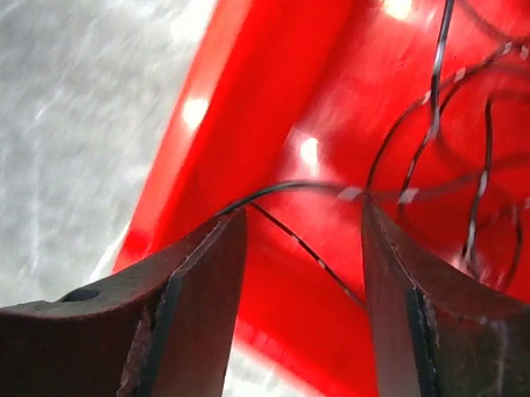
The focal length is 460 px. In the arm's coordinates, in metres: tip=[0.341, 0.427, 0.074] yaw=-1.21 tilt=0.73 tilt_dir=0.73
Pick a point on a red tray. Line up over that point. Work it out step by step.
Red tray: at (313, 57)
Where the gripper would land: (340, 180)
Offset right in the image ≈ -0.004 m
Offset up in the image ≈ 0.049 m
Image right, in the arm's axes = (cos(yaw), sin(yaw)) = (cos(-1.21), sin(-1.21)) = (0.353, -0.936)
Image up, in the arm's axes = (-sin(yaw), cos(yaw)) = (0.936, 0.353)
Move = offset right × image right + offset up × image up = -0.004 × (0.353, -0.936) + 0.049 × (0.936, 0.353) = (0.044, 0.021) m
Target = tip + move = (0.341, 0.427) + (0.044, 0.021) = (0.385, 0.448) m
Distance to move = √(0.044² + 0.021²) = 0.049 m
Lined up before moving (within 0.02 m)? 0.049 ≥ 0.02, so no
